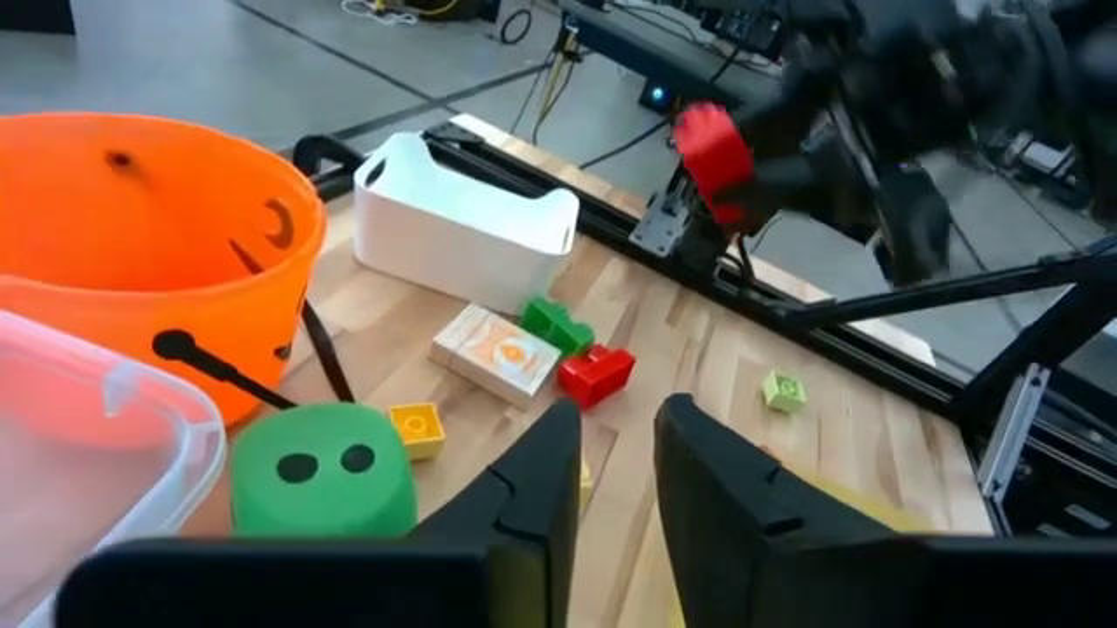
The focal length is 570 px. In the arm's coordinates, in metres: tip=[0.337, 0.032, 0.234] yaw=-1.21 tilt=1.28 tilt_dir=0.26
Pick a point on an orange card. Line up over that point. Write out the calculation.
Orange card: pixel (498, 351)
Going straight down, the gripper lands: below the image
Offset right in the image ≈ 0.011 m
Offset up in the image ≈ 0.277 m
Image right, in the arm's axes = (cos(yaw), sin(yaw)) = (cos(-1.21), sin(-1.21)) = (0.353, -0.936)
Image up, in the arm's axes = (-sin(yaw), cos(yaw)) = (0.936, 0.353)
Move = offset right × image right + offset up × image up = 0.011 × (0.353, -0.936) + 0.277 × (0.936, 0.353) = (0.263, 0.087) m
Target = tip + move = (0.337, 0.032) + (0.263, 0.087) = (0.600, 0.119) m
Distance to move = √(0.263² + 0.087²) = 0.277 m
Already lined up (within 0.02 m)? 0.277 ≥ 0.02, so no
